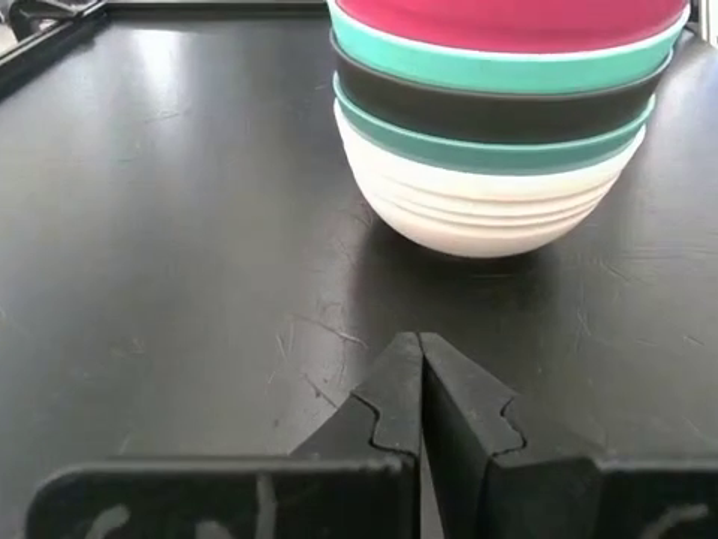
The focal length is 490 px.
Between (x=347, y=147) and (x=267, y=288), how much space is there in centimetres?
8.5

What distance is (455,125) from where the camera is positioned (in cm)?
17.3

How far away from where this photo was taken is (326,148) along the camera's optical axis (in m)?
0.361

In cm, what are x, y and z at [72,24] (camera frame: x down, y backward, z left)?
(-28.3, -56.9, 33.1)

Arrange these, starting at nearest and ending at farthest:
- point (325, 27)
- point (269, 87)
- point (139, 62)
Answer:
1. point (269, 87)
2. point (139, 62)
3. point (325, 27)

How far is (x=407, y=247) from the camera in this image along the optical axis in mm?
274

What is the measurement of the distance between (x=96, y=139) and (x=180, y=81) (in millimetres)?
121

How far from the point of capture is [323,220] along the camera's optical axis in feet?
0.969

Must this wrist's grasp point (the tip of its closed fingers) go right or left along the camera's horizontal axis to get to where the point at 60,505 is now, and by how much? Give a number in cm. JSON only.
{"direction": "left", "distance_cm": 3.6}

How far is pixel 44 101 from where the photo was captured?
43.6cm

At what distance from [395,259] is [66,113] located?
0.333m

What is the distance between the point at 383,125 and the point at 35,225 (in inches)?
9.36

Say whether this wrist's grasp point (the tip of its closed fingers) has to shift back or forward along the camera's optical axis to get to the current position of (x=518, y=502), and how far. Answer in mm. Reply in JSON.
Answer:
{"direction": "back", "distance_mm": 59}

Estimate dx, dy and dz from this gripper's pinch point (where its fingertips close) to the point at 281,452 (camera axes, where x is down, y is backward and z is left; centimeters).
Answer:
(5.0, -7.6, 4.3)

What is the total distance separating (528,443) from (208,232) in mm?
259

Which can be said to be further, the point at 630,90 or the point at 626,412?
the point at 626,412

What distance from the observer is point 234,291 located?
0.828 feet

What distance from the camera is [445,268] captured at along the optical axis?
26.0cm

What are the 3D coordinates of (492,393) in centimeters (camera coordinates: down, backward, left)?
(1.9, -7.4, -2.1)

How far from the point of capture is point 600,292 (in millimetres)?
243

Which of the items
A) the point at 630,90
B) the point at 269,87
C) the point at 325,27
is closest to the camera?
the point at 630,90

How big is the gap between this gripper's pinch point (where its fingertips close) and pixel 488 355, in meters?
0.118

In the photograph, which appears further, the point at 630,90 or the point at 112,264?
the point at 112,264

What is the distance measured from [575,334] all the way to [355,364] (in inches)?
4.10

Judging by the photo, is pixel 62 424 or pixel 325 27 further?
pixel 325 27

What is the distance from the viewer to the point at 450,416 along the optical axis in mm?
75

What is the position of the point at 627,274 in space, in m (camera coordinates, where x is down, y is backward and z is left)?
(0.003, -0.252, -0.143)
